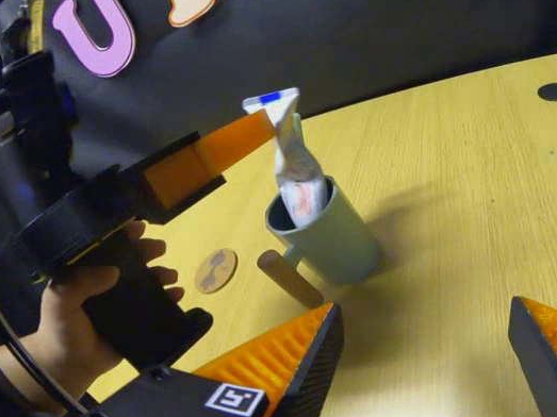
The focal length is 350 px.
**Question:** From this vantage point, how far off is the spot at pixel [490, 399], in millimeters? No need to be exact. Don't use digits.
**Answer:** One hundred seventy-one millimetres.

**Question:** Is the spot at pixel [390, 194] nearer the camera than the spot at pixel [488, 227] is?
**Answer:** No.

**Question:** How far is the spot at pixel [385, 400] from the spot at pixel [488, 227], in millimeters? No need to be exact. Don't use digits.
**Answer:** Two hundred millimetres.

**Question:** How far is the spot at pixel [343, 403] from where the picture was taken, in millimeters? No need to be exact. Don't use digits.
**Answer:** Two hundred forty-one millimetres.

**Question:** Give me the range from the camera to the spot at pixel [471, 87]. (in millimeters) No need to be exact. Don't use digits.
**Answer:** Four hundred fifty-five millimetres.

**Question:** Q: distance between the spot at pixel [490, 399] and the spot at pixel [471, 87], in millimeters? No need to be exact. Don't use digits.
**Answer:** Five hundred eight millimetres.

